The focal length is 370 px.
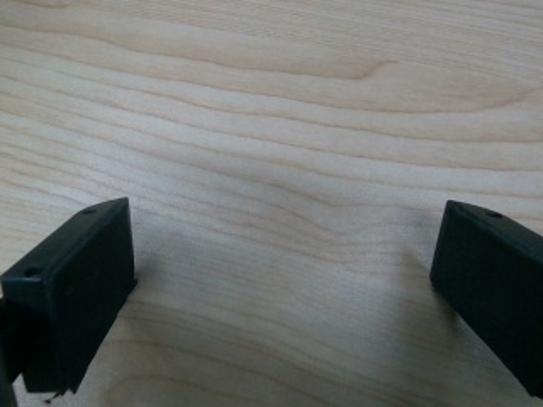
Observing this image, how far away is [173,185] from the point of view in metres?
0.11

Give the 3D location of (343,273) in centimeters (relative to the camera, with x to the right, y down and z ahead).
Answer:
(2.0, 1.9, 10.4)

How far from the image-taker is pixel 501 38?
0.15m

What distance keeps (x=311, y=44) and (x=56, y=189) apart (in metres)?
0.11

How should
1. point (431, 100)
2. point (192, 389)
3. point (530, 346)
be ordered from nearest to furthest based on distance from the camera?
point (530, 346), point (192, 389), point (431, 100)

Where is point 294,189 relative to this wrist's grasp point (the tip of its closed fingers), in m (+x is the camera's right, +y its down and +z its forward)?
(0.006, -0.011, 0.002)

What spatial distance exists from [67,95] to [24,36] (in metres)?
0.04

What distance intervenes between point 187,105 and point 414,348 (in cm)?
10.2

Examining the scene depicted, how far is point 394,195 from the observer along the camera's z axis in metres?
0.12

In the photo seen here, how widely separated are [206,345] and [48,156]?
3.12 inches

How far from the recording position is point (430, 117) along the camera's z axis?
0.13 meters

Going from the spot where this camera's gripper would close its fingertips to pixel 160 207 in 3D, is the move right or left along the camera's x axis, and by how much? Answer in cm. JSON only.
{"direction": "left", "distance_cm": 3.4}

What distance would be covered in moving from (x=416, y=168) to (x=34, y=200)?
4.72 inches

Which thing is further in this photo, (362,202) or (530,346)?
(362,202)

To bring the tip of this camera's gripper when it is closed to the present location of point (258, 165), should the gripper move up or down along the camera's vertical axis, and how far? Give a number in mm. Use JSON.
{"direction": "up", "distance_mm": 19}

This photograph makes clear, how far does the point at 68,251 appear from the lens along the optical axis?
0.06m

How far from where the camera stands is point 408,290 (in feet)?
0.34

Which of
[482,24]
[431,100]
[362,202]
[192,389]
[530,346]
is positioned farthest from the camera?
[482,24]

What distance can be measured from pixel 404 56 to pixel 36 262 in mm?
141

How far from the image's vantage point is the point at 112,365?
0.292 feet

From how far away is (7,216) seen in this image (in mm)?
105

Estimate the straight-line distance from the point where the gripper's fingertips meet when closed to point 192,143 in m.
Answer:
0.04

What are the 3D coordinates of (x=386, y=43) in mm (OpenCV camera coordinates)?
(45, -63, 147)

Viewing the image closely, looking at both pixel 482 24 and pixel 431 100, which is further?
pixel 482 24

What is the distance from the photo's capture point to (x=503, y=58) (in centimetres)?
14.6

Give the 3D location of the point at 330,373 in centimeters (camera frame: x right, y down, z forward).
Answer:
(1.4, 4.2, 9.2)

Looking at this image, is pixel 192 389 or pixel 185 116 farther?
pixel 185 116
